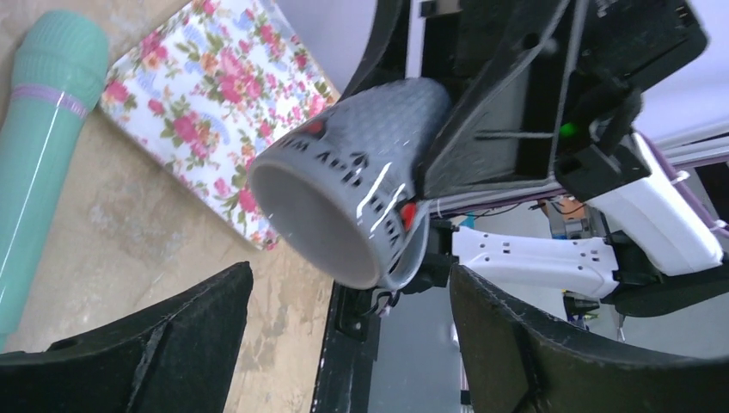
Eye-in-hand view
1. Which is the closer of the two, the spot at pixel (544, 89) or the spot at pixel (591, 148)?
(A) the spot at pixel (544, 89) (B) the spot at pixel (591, 148)
(A) the spot at pixel (544, 89)
2. Taking depth into account, what's the distance between the spot at pixel (510, 175) and the spot at pixel (591, 148)?
(A) 6.8 centimetres (B) 12.3 centimetres
(B) 12.3 centimetres
3. depth from camera for the spot at pixel (126, 198)
(A) 12.7 centimetres (B) 42.5 centimetres (C) 28.4 centimetres (D) 19.0 centimetres
(C) 28.4 centimetres
4. Checking: how far is the spot at pixel (204, 183) from my camera right now?
(A) 34.6 centimetres (B) 20.6 centimetres
(A) 34.6 centimetres
5. The spot at pixel (510, 175) or the spot at pixel (652, 203), which one's closer?
(A) the spot at pixel (652, 203) (B) the spot at pixel (510, 175)
(B) the spot at pixel (510, 175)
6. Say the depth of the spot at pixel (382, 373).
(A) 55.1 centimetres (B) 125.1 centimetres (C) 83.0 centimetres
(A) 55.1 centimetres
7. What is the direct line distance between the spot at pixel (382, 373) and the spot at pixel (544, 89)?
(A) 18.4 centimetres (B) 30.1 centimetres (C) 11.3 centimetres (D) 49.0 centimetres
(D) 49.0 centimetres
8. Determine the distance from the spot at pixel (204, 183) to the spot at pixel (126, 198).
(A) 7.2 centimetres (B) 13.0 centimetres
(A) 7.2 centimetres
